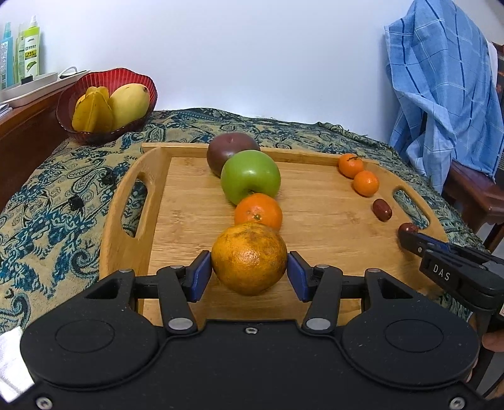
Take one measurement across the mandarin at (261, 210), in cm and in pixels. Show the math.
Actual span: about 3.9 cm
Edges: (235, 207), (282, 214)
Apparent span = sqrt((282 - 235)^2 + (214 - 207)^2) = 48 px
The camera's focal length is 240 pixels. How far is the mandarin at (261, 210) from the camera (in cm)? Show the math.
Distance = focal length * actual span / apparent span = 240 * 3.9 / 48 = 19.5 cm
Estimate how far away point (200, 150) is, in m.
0.30
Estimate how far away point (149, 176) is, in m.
0.24
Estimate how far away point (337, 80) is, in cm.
61.0
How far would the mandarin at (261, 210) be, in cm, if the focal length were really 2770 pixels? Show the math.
Distance = focal length * actual span / apparent span = 2770 * 3.9 / 48 = 225.1 cm
